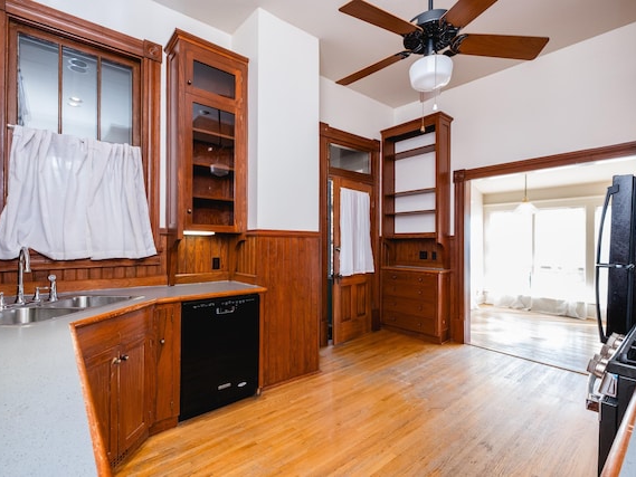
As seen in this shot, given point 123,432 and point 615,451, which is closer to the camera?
point 615,451

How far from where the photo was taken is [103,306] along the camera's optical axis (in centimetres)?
181

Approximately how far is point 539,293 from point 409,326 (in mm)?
3524

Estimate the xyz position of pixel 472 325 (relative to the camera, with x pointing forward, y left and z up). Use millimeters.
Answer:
(5092, -2343, -1329)

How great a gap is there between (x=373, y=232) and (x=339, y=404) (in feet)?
8.38

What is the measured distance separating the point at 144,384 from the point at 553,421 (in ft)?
9.13

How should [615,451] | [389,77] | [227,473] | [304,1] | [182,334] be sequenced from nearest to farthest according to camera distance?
[615,451] → [227,473] → [182,334] → [304,1] → [389,77]

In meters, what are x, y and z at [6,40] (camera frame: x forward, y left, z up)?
(2.10, 2.06, 1.30)

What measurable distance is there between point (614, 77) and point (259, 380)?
418 cm

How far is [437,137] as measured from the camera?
4.11 metres

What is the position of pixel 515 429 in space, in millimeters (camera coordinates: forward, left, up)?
(2262, -1330, -1288)

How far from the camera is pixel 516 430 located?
88.5 inches

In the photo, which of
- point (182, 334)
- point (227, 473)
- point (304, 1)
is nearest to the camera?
point (227, 473)

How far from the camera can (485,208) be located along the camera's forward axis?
23.0 feet

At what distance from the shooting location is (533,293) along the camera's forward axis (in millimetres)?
6334

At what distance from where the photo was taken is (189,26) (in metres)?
2.89

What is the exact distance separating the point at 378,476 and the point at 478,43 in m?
2.64

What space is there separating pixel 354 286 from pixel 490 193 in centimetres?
436

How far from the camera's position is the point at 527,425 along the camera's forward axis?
2321 mm

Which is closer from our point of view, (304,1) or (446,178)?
(304,1)

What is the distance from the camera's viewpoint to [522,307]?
21.1 feet

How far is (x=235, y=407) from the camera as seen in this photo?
2469 mm
